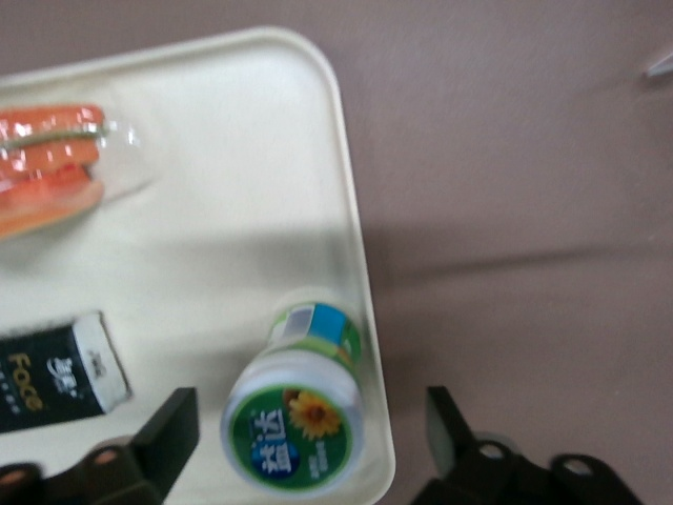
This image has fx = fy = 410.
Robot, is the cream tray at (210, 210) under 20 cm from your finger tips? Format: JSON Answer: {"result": true}
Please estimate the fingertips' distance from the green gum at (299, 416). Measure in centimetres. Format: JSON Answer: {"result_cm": 1.2}
